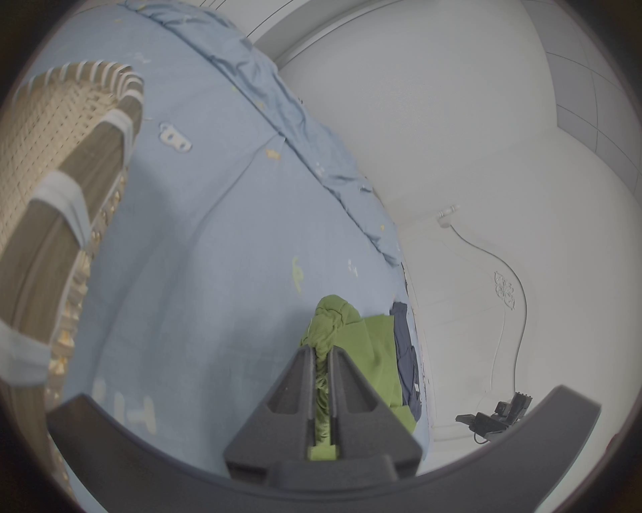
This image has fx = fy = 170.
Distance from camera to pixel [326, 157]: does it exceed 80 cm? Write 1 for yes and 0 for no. 0
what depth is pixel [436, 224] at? 113.8 cm.
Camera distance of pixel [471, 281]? 79.2 cm.
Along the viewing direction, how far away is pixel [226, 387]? 10.9 cm.
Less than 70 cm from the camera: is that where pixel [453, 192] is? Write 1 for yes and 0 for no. 0
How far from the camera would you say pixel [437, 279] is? 94.3 cm.
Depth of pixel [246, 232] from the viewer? 19.1 cm.
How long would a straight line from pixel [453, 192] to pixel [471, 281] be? 82.5 cm.
